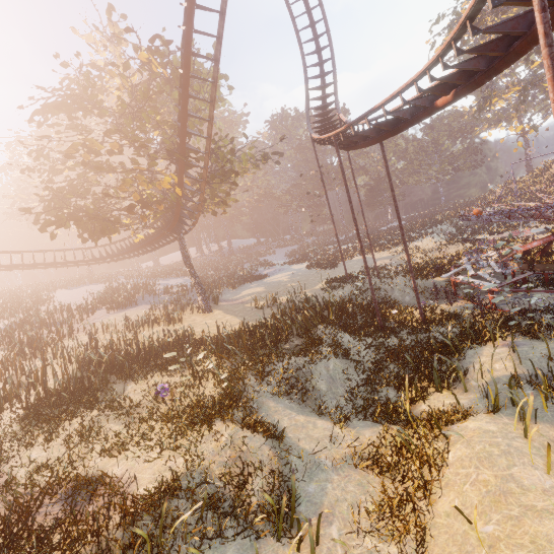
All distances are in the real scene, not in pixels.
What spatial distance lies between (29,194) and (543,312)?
53989 mm

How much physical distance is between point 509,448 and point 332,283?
18.5m

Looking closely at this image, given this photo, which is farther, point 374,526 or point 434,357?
point 434,357

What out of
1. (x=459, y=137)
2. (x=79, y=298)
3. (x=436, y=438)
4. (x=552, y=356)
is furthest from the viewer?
(x=459, y=137)

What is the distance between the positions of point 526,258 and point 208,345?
62.4ft

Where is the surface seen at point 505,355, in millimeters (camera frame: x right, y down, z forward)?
(7816, 2652, 11486)

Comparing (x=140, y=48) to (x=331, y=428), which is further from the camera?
(x=140, y=48)

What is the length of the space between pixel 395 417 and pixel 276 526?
4573 mm

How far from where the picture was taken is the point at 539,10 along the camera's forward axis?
4.91 m

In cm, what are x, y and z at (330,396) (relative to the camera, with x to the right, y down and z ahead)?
(182, 408, 1148)

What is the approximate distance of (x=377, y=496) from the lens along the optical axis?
7.70 m

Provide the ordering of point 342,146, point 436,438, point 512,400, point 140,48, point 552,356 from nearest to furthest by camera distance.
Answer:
point 436,438 → point 512,400 → point 552,356 → point 342,146 → point 140,48

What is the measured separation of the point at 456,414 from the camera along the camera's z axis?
8824mm

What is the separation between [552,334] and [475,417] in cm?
592

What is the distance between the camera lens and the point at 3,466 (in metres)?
8.89

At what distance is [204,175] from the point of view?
18.8 m

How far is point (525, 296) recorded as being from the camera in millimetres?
15774

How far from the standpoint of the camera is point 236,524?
679 centimetres

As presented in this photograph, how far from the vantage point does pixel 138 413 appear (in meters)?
11.7

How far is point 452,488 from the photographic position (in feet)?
23.2

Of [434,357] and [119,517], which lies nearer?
[119,517]

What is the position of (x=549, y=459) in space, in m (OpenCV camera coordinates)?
(5.20, 3.46, 6.54)

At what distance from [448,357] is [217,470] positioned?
29.9 feet
